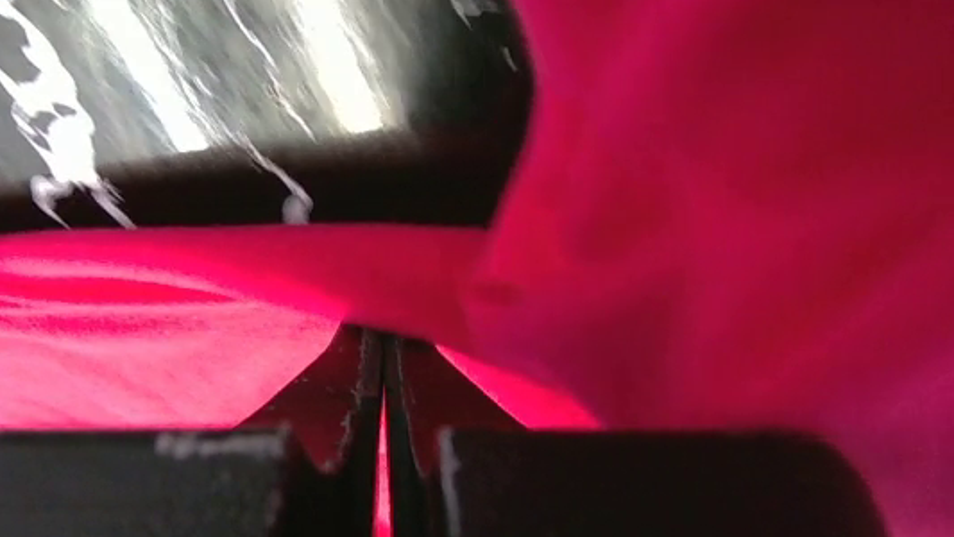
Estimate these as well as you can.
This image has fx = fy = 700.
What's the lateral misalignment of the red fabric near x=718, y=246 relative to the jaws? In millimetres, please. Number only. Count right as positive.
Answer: 55
